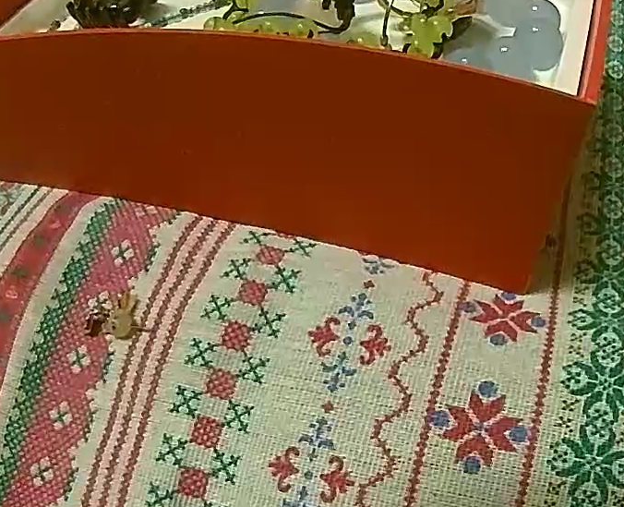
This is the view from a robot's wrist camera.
### hey which is further back, the point at column 81, row 176 or the point at column 357, row 381
Tell me briefly.
The point at column 81, row 176 lies farther out.

### hey which is further back, the point at column 170, row 354 or the point at column 573, row 147
Tell me briefly.
The point at column 170, row 354 lies farther out.

### hey which is further back, the point at column 420, row 123 or the point at column 318, row 321
Tell me briefly.
The point at column 318, row 321 lies farther out.

